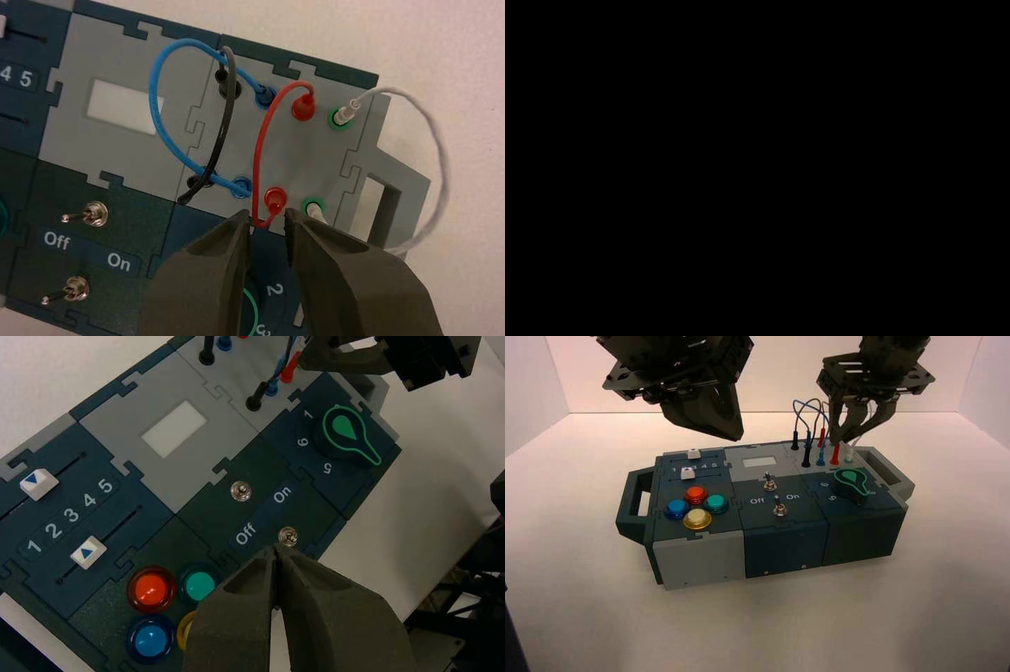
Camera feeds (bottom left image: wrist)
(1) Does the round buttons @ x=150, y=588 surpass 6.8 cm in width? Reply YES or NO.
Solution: NO.
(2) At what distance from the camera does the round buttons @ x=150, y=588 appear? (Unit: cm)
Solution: 20.8 cm.
